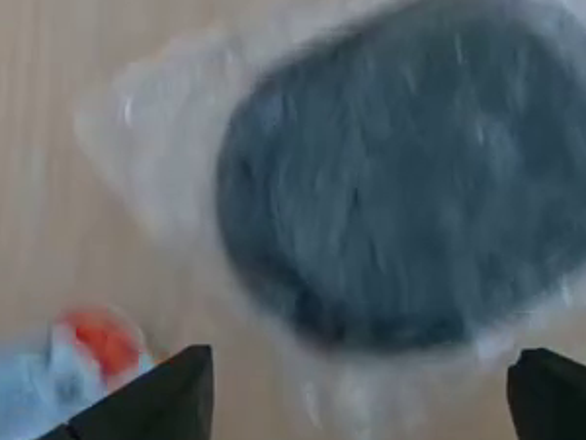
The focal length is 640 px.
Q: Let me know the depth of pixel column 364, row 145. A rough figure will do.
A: approximately 0.15 meters
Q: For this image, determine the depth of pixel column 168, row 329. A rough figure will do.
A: approximately 0.14 meters
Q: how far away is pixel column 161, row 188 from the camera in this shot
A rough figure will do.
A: approximately 0.15 meters
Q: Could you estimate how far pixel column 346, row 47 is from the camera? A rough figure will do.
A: approximately 0.16 meters
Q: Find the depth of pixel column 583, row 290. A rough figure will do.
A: approximately 0.14 meters
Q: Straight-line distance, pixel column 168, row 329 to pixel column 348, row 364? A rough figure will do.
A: approximately 0.04 meters
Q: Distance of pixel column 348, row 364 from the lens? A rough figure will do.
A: approximately 0.14 meters
